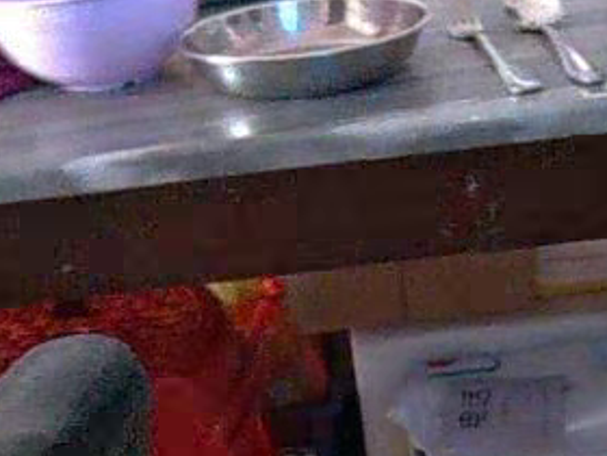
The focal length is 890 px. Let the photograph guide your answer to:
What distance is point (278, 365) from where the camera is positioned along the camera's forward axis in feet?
3.668

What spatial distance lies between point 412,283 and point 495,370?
141mm

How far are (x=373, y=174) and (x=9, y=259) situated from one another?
20.9 cm

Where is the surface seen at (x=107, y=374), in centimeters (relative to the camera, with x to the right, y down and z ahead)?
(-2.0, 1.5, 9.3)

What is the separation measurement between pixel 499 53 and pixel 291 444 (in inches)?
28.38

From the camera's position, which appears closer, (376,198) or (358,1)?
(376,198)

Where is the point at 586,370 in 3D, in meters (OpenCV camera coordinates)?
(0.320, 0.159, 0.963)

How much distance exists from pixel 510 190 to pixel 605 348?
56.3 cm

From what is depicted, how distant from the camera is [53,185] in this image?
477 millimetres

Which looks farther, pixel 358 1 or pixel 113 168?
pixel 358 1

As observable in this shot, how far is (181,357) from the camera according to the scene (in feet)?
2.503

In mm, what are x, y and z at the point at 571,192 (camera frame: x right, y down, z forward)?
(153, -20, 497)

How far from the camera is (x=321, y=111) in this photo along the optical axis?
49.7 centimetres

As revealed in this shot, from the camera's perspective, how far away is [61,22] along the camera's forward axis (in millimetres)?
547

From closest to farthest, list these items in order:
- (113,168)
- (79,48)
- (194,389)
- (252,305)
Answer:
(113,168) → (79,48) → (194,389) → (252,305)

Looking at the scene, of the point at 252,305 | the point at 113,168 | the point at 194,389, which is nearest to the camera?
the point at 113,168

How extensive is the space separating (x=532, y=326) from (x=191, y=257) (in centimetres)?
61.0

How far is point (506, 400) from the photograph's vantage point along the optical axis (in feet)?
3.108

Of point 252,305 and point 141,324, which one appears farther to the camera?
point 252,305

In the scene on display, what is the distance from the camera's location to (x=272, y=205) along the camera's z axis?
0.502 meters

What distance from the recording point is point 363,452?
1.153 m

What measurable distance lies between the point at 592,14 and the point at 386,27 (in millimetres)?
152

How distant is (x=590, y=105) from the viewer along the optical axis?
458 mm
